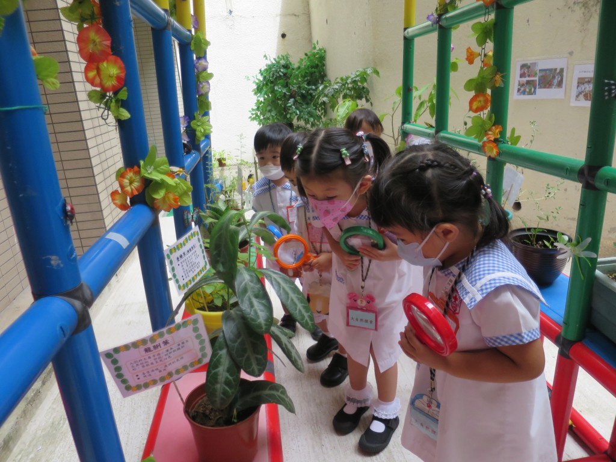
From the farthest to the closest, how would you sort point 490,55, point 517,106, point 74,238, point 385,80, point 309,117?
1. point 309,117
2. point 385,80
3. point 517,106
4. point 74,238
5. point 490,55

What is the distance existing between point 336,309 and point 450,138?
84cm

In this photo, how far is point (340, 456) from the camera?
1.56 m

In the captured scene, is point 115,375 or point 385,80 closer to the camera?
point 115,375

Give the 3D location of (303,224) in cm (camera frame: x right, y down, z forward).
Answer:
(-2, -3, 188)

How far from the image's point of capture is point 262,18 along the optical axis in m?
6.60

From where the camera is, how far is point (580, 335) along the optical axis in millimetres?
1130

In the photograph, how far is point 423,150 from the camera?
103 centimetres

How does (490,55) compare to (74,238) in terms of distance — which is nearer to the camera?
(490,55)

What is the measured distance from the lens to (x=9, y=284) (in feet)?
6.63

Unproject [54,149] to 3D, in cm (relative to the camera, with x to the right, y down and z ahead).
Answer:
(-145, -46, 243)

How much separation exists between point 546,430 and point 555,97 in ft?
8.28

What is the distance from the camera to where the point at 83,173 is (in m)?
2.47

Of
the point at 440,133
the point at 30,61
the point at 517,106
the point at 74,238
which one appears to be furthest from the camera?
the point at 517,106

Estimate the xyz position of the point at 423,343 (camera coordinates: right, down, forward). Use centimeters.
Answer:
(26, 25, 96)

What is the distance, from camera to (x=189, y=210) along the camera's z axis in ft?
5.83

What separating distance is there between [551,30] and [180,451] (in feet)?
10.4

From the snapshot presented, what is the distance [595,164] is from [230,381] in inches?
40.0

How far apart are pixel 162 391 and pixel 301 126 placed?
16.9 feet

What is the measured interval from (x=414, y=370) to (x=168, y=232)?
2720mm

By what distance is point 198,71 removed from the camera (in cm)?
238

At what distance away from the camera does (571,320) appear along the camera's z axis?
3.71 feet
